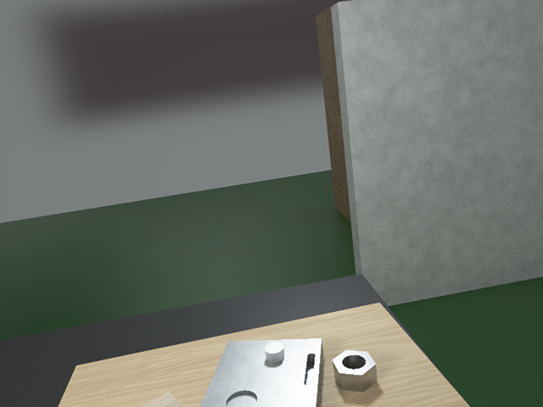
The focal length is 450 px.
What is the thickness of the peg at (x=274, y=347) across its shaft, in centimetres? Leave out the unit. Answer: 2
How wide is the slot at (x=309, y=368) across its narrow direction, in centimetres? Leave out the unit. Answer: 1
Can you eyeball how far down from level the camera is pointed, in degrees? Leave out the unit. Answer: 15
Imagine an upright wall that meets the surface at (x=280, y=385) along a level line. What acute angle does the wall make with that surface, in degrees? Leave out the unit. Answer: 90
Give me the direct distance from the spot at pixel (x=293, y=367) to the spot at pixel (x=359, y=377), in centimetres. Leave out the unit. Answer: 7
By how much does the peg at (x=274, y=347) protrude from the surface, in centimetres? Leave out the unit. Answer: 1
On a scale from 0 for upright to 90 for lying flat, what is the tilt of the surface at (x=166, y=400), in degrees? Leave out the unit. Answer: 90
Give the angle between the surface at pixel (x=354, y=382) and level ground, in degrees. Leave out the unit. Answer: 90
